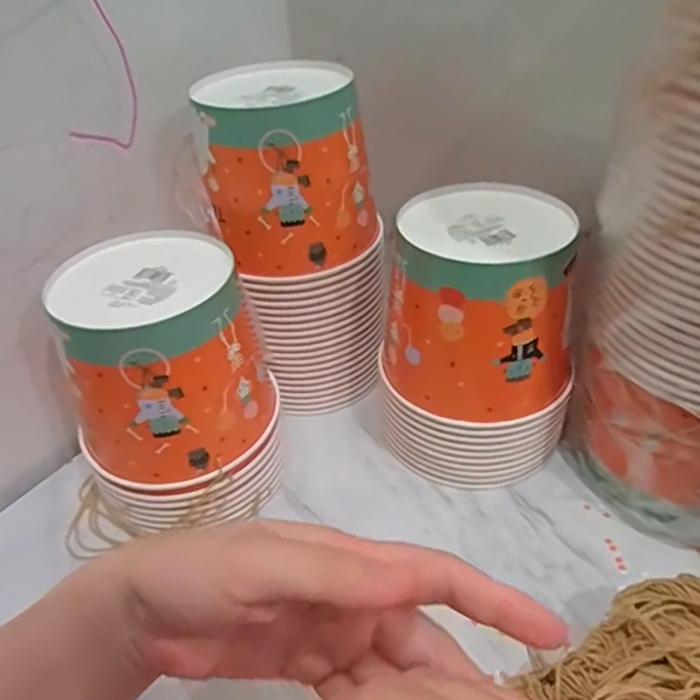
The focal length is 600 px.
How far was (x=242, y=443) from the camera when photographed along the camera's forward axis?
0.460m

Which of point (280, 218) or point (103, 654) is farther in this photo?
point (280, 218)

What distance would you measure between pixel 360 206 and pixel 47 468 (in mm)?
374

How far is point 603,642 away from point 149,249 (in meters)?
0.408

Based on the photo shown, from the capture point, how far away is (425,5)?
0.537 m

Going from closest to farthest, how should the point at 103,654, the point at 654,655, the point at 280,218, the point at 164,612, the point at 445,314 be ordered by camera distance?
1. the point at 164,612
2. the point at 103,654
3. the point at 654,655
4. the point at 445,314
5. the point at 280,218

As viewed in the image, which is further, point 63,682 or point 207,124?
point 207,124

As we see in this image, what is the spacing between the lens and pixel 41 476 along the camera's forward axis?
1.815 feet

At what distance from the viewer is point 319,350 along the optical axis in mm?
552

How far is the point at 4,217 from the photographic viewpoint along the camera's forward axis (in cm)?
46.1

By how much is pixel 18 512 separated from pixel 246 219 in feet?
1.069

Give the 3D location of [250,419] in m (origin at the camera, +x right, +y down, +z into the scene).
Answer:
(-0.076, 0.053, 0.464)

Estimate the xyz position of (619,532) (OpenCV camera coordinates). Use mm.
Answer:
(208, 141, 466)

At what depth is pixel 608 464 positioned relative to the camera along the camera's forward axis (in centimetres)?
46.7

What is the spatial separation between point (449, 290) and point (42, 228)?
328 millimetres

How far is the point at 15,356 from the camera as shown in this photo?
19.78 inches

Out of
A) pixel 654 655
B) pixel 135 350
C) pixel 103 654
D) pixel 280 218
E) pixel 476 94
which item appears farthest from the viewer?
pixel 476 94

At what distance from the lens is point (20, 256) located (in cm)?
48.0

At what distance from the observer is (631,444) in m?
0.440

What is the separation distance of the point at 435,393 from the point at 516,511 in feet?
0.397

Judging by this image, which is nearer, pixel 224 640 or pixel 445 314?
pixel 224 640

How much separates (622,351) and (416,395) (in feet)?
0.507

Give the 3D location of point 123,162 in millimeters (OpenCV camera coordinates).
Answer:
(-194, -161, 517)
